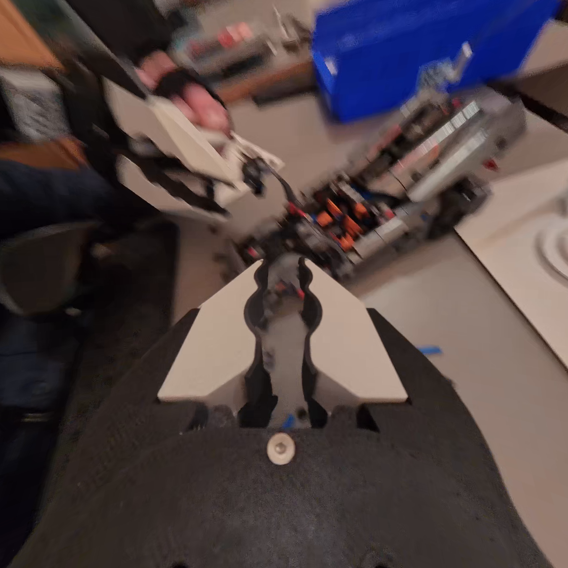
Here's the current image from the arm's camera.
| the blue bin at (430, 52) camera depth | 32 centimeters. |
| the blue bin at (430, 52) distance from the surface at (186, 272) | 44 centimeters. |
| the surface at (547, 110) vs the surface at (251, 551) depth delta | 27 centimeters. |
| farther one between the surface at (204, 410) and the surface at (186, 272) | The surface at (186, 272). |
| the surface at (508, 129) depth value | 18 centimeters. |
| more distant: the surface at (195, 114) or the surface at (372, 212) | The surface at (372, 212). |
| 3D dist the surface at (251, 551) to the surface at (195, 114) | 22 centimeters. |
